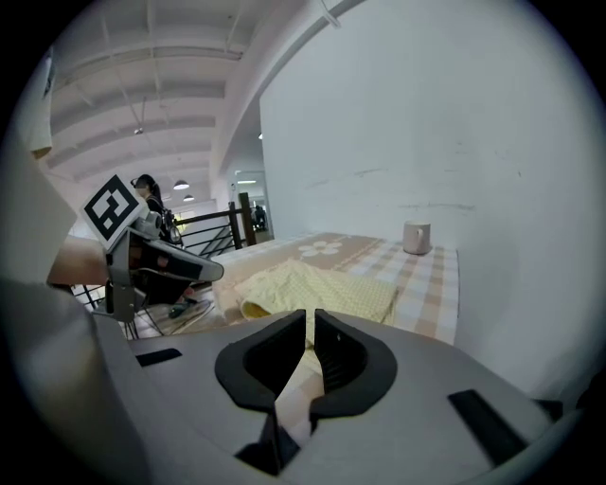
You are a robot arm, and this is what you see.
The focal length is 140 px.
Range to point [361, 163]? 21.9 in.
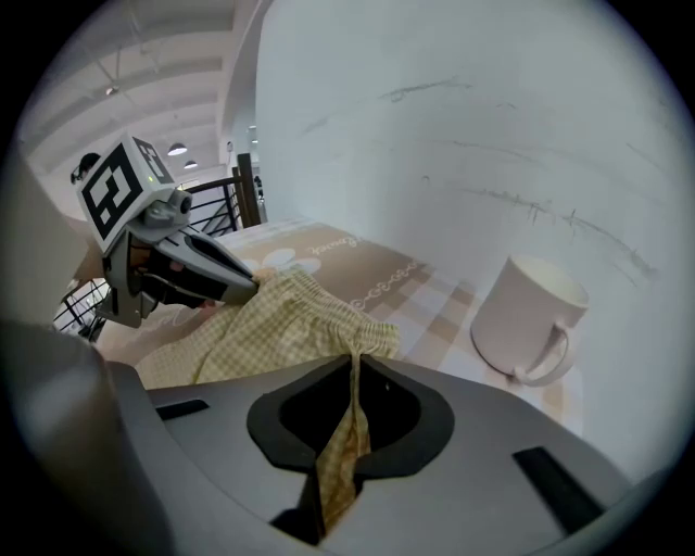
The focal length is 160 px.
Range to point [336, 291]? 8.5 in.
